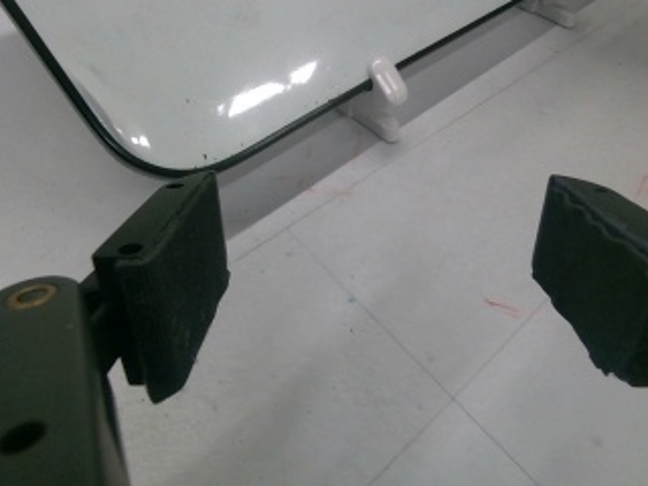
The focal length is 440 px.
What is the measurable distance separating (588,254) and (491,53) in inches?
8.56

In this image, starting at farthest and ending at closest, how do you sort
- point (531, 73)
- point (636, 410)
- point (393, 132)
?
1. point (531, 73)
2. point (393, 132)
3. point (636, 410)

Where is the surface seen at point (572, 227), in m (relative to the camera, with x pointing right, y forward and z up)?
(0.053, 0.090, 0.003)

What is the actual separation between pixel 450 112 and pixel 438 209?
6.9cm

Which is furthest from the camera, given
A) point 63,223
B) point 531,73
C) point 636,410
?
point 531,73

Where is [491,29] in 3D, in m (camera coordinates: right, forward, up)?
(0.108, 0.276, 0.138)

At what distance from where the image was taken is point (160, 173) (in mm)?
157

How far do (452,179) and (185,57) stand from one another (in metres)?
0.123

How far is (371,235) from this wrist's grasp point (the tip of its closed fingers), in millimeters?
78

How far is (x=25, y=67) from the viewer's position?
0.831 feet

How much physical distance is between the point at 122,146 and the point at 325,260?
0.271ft

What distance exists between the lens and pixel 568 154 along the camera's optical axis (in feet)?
0.695

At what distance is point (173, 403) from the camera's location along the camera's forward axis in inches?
5.79

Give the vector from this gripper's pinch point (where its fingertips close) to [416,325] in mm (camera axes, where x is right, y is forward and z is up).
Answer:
(22, 54, -35)

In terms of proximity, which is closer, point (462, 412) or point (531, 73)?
point (462, 412)

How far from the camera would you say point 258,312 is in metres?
0.165

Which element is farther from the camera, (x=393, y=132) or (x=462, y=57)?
(x=462, y=57)

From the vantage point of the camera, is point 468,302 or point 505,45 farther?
point 505,45

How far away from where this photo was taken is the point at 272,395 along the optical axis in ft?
0.483

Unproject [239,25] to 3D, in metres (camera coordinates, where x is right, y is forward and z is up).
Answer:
(-0.032, 0.170, 0.083)

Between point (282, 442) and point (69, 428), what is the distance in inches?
3.85

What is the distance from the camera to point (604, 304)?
0.081 m

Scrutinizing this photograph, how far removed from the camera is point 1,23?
10.95 inches

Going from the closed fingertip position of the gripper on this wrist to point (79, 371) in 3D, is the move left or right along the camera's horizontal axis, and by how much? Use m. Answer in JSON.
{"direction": "left", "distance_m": 0.044}

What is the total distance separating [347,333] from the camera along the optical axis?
0.160m

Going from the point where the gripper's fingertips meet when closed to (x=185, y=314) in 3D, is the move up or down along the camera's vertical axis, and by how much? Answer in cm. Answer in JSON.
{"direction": "down", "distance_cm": 1.8}

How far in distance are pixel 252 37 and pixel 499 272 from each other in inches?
5.29
